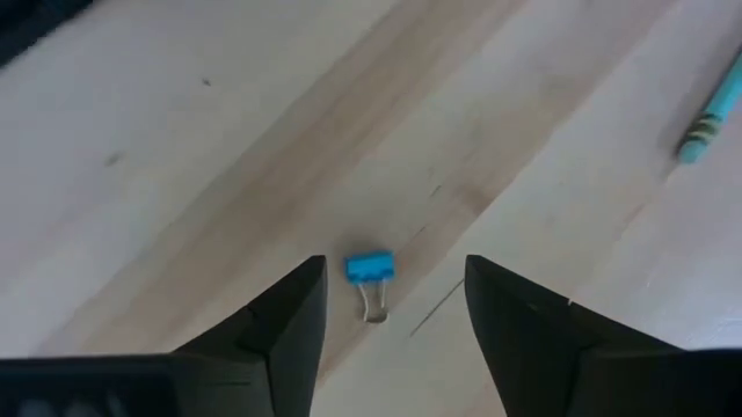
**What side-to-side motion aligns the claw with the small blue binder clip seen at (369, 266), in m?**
left: 0.010 m

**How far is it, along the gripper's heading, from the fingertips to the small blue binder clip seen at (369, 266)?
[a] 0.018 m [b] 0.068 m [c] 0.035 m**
[a] 0.018 m

